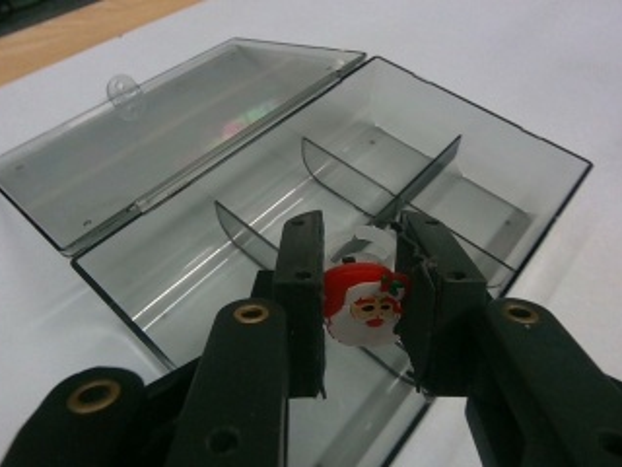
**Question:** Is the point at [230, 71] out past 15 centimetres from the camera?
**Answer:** Yes

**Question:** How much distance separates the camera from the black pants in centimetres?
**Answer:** No black pants in this image

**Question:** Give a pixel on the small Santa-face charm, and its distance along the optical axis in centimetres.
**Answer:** [366, 308], 8.4 centimetres

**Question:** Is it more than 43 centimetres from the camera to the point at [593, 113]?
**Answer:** No

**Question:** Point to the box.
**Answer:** [201, 283]

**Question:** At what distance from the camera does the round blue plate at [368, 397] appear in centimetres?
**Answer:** No round blue plate in this image

